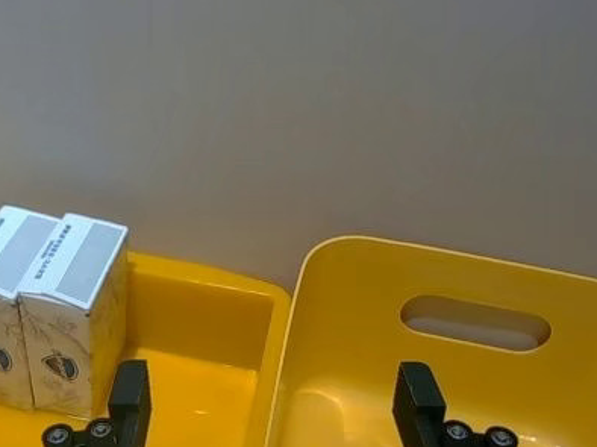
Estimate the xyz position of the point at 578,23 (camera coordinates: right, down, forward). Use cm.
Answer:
(10.5, -7.5, 24.0)

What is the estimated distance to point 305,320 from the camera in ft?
1.067

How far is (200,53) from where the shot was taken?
266mm

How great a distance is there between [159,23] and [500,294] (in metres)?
0.216

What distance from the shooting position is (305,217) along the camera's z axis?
0.314m

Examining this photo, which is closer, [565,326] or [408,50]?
[408,50]

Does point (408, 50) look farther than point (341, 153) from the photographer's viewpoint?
No

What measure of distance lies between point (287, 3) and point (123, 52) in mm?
79

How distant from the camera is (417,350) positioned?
0.347m

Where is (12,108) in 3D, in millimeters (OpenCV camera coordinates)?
(-147, -59, 296)

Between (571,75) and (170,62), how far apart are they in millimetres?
168

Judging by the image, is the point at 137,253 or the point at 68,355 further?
the point at 137,253

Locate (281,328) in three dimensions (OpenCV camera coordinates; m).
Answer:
(-0.010, 0.056, 0.314)

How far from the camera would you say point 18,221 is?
296 millimetres

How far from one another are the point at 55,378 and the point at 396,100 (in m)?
0.219

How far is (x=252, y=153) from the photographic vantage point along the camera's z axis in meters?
0.294

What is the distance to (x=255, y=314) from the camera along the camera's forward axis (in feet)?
1.116

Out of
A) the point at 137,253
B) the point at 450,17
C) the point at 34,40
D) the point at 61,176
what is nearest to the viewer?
the point at 450,17

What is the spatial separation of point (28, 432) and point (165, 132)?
0.183m

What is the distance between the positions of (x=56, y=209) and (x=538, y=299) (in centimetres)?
26.9

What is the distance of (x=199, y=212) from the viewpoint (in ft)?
1.055

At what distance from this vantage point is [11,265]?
27.2 cm

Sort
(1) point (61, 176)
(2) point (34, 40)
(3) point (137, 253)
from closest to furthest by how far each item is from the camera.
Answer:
1. (2) point (34, 40)
2. (1) point (61, 176)
3. (3) point (137, 253)
